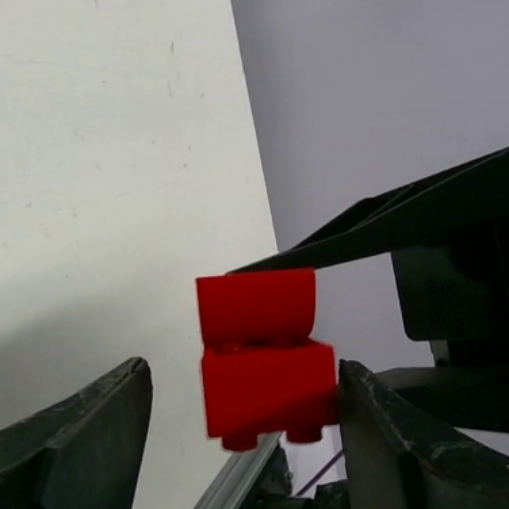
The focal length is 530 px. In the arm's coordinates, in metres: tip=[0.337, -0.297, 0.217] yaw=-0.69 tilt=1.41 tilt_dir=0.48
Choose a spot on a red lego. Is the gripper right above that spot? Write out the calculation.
Red lego: pixel (267, 374)
Spot straight below the gripper: left of the picture
Error right in the picture ~ -0.019 m, ignoring height (the point only appears right of the landing spot because of the viewpoint)
Error up in the picture ~ -0.004 m
Picture right, in the arm's axes = (cos(yaw), sin(yaw)) = (cos(-0.69), sin(-0.69)) = (0.771, -0.637)
Picture up, in the arm's axes = (-sin(yaw), cos(yaw)) = (0.637, 0.771)
Move = error right * picture right + error up * picture up = -0.019 * (0.771, -0.637) + (-0.004) * (0.637, 0.771) = (-0.017, 0.009) m
New position = tip + move = (0.337, -0.297) + (-0.017, 0.009) = (0.320, -0.288) m
Distance to move = sqrt((-0.017)**2 + 0.009**2) = 0.019 m
Lined up (within 0.02 m)? 0.019 < 0.02, so yes
